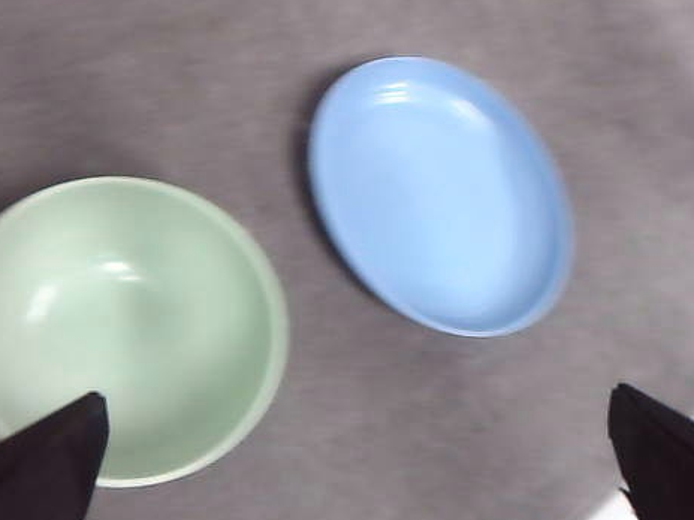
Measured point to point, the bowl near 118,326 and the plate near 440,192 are 23 cm apart.
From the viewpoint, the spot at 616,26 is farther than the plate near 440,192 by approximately 19 cm.
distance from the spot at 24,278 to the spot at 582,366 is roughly 36 cm
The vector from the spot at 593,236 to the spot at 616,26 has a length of 25 cm.
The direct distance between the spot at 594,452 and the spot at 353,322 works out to 19 cm.
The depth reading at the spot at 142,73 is 40 cm.
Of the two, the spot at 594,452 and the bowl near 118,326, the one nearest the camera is the bowl near 118,326.
